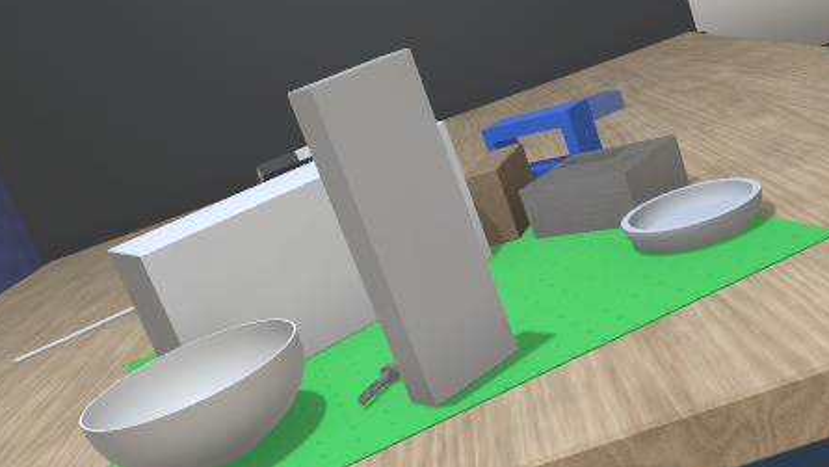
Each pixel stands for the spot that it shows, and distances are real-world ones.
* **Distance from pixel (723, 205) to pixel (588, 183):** 8.6 centimeters
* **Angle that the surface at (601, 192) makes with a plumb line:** 0 deg
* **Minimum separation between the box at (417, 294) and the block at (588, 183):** 15.8 centimeters
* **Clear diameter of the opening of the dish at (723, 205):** 7.1 centimeters
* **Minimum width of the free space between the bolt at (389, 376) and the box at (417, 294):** 2.4 centimeters
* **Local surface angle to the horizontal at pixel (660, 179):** 90 deg
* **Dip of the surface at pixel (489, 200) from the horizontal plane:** 90 deg
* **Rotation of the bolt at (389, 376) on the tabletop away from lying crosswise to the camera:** 59 deg
